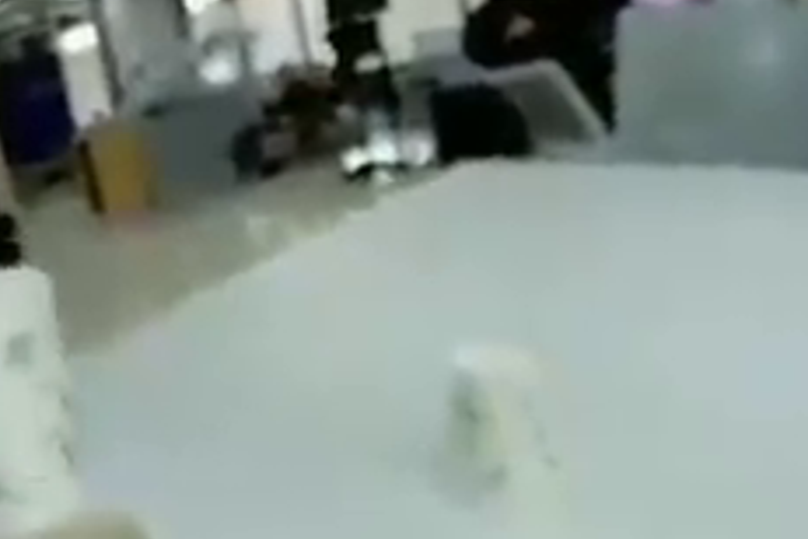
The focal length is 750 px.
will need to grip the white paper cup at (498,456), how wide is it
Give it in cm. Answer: About 5.2 centimeters.
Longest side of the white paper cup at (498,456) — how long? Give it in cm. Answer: About 8.4 centimeters.
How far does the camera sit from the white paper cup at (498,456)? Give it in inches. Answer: About 15.1 inches.
